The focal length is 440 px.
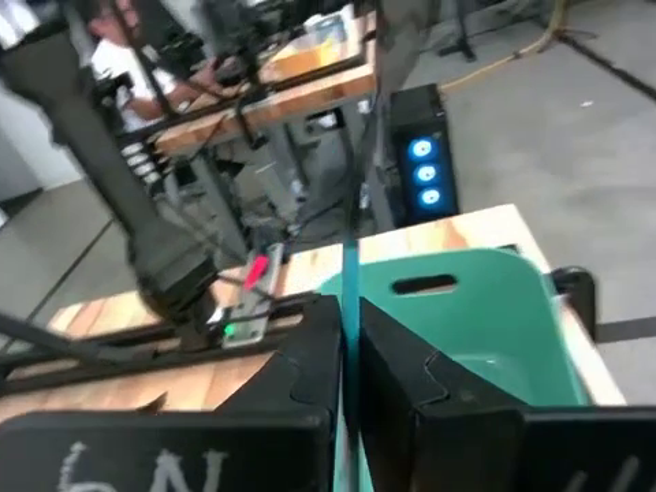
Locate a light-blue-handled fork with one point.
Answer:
[350, 279]

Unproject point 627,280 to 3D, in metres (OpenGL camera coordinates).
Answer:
(0.995, -0.116, -1.513)

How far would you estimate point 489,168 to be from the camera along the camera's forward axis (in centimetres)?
235.7

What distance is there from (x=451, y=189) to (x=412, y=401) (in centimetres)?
198.0

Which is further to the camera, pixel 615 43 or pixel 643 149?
pixel 615 43

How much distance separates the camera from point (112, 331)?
2.054ft

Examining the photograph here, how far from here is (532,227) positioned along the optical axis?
187.9cm

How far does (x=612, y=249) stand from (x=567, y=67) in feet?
6.52

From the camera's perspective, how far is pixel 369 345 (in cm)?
8.5

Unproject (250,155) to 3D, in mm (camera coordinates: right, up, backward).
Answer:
(-288, 338, -1644)

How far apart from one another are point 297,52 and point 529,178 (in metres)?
1.29

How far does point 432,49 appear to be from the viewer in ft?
14.36

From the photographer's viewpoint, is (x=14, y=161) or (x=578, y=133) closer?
(x=578, y=133)

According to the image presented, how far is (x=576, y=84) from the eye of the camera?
112.20 inches

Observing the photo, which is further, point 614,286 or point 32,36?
point 614,286

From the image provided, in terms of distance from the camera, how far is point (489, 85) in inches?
128.91

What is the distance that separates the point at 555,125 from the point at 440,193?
40.76 inches

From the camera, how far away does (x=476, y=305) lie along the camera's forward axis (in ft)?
1.30
